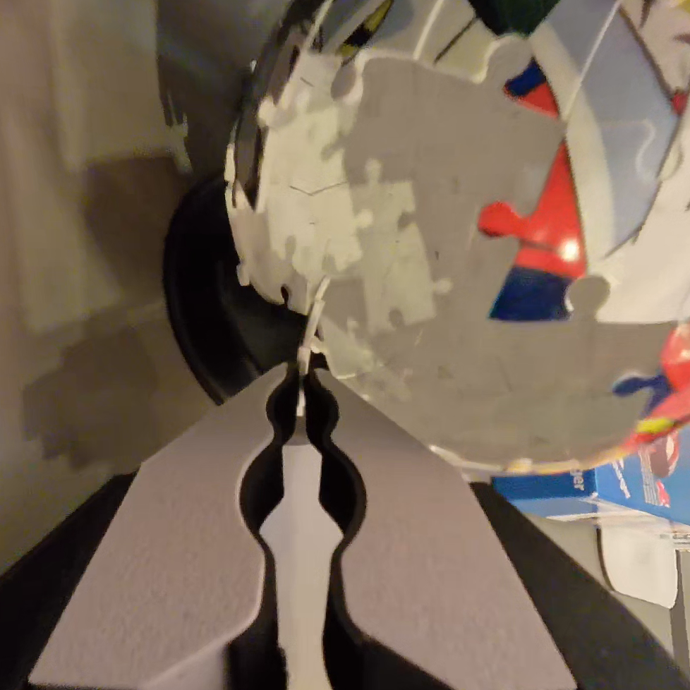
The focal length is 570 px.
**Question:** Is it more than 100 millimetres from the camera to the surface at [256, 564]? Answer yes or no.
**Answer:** No

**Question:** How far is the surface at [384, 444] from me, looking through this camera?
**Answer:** 103 millimetres

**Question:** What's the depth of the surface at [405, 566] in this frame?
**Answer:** 76 millimetres

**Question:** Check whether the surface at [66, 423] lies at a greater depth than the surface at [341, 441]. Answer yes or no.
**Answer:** Yes

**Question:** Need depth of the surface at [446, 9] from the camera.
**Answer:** 96 millimetres

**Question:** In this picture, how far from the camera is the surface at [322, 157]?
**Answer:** 106 millimetres

